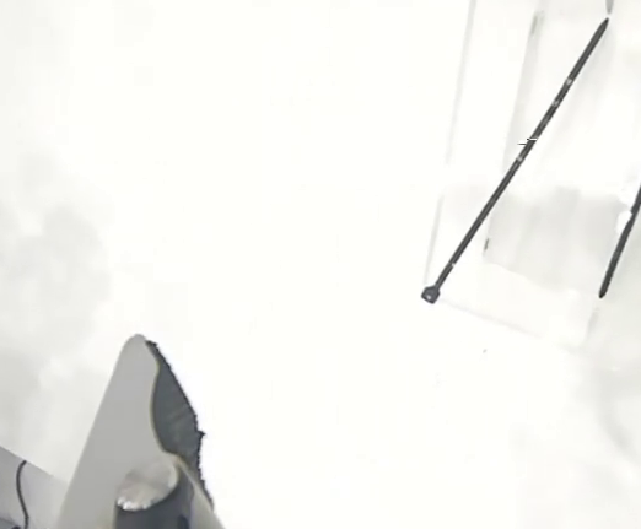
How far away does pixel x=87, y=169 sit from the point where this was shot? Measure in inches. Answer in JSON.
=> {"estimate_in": 13.3}
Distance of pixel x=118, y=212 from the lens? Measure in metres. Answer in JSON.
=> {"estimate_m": 0.333}
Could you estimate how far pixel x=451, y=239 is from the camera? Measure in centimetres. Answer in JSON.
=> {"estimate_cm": 20.8}
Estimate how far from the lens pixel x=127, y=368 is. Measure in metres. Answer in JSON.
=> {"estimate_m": 0.119}
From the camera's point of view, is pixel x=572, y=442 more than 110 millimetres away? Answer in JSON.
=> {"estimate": true}
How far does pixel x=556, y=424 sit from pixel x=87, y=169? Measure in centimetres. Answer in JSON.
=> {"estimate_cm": 27.6}
